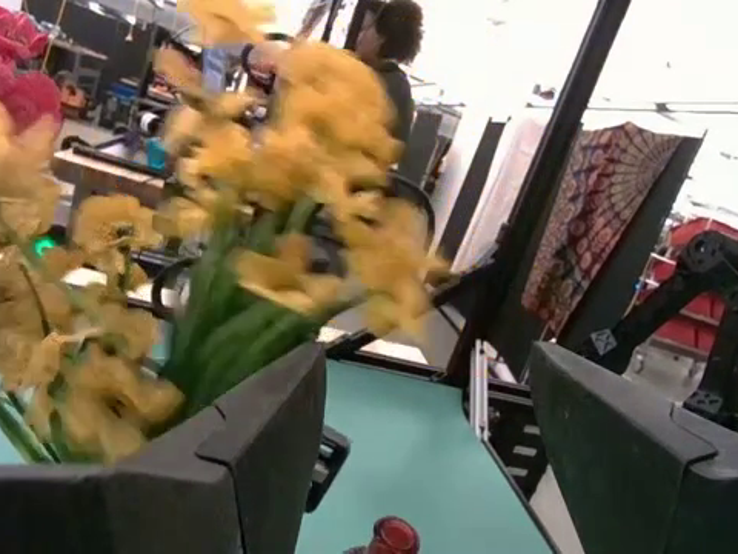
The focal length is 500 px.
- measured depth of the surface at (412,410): 0.7 m
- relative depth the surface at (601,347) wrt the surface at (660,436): 0.8 m
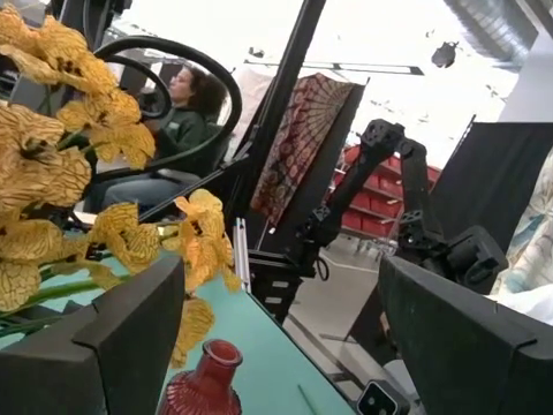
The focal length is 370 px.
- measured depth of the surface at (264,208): 3.2 m
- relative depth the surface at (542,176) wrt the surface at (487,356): 1.9 m
